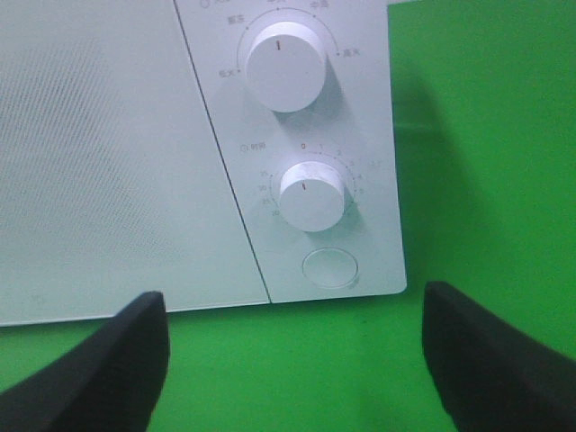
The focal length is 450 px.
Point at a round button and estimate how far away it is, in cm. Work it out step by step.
Position in the image: (329, 269)
Endpoints: (302, 267), (357, 267)
Apparent span = 357 - 302 = 55 px
Real span ≈ 3.5 cm
Depth = focal length × real span / apparent span = 450 × 3.5 / 55 = 28.6 cm
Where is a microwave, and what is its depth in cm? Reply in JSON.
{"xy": [108, 162], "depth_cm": 24.9}
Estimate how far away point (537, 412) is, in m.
0.070
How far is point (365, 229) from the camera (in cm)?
26.8
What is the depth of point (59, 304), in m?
0.319
